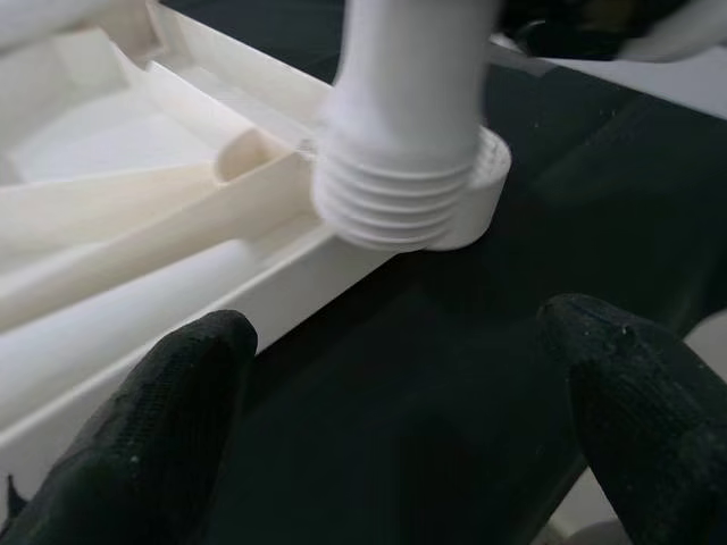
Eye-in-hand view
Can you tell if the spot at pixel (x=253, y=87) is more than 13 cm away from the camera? Yes
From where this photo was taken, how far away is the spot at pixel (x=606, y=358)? 7.4 cm from the camera.
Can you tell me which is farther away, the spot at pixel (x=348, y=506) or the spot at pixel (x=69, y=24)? The farther one is the spot at pixel (x=69, y=24).
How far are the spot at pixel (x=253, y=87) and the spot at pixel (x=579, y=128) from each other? My estimate is 21.2 cm.
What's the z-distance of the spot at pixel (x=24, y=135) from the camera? I'd estimate 27.2 cm.
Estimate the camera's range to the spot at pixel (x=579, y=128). Depth: 29.0 cm.
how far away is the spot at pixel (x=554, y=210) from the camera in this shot It's 24.1 cm away.
